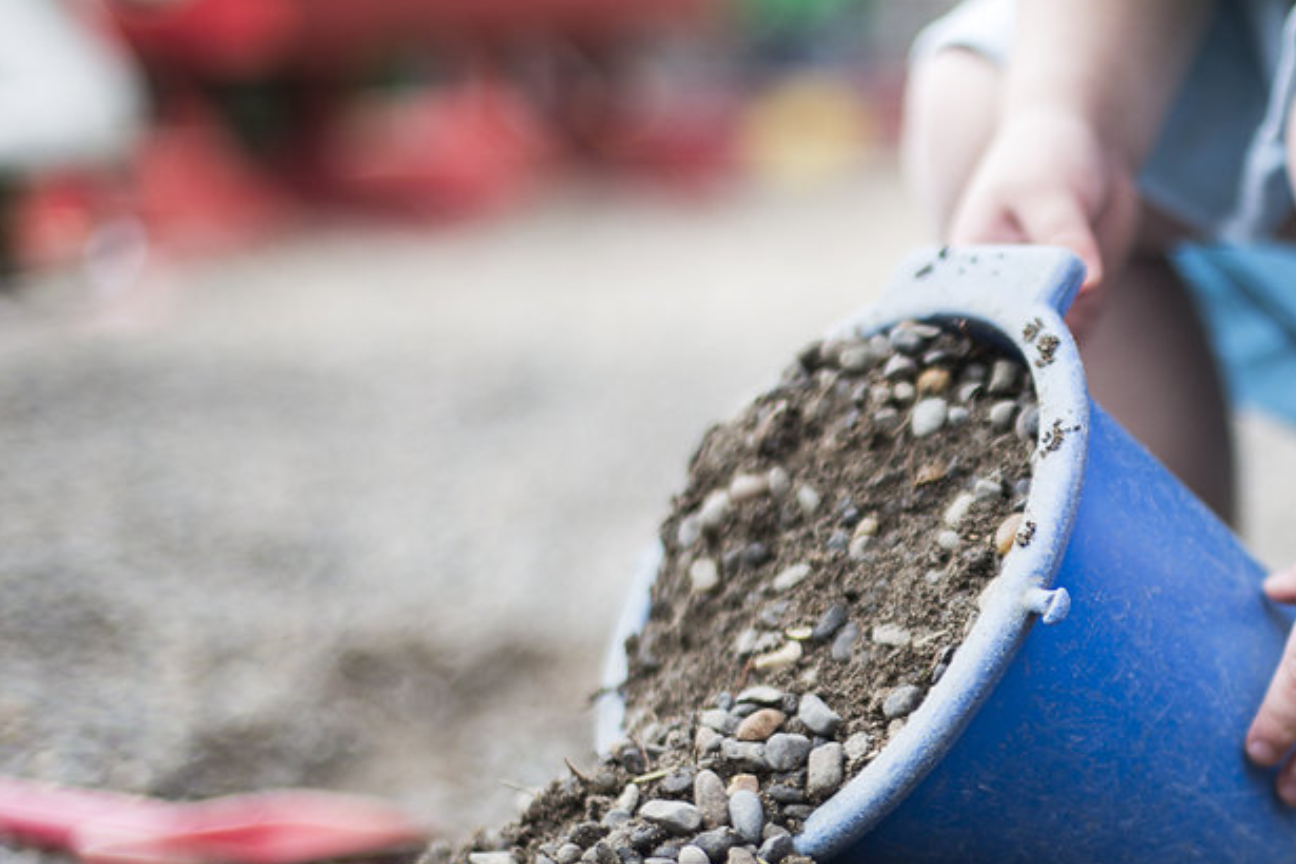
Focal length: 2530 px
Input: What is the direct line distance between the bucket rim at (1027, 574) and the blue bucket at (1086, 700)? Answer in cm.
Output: It comes to 3.6 cm.
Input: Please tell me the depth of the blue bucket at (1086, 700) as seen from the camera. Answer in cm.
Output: About 60.7 cm.
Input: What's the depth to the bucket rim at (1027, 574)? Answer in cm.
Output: Somewhere near 59.4 cm.
